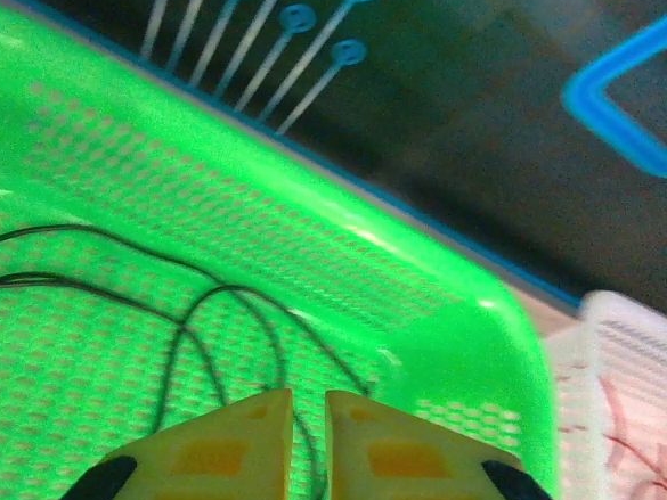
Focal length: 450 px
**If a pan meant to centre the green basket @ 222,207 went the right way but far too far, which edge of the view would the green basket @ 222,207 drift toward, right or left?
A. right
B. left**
A

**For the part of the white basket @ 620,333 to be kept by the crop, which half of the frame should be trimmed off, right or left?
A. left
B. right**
A

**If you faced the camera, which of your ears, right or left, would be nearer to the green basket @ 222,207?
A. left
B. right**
B

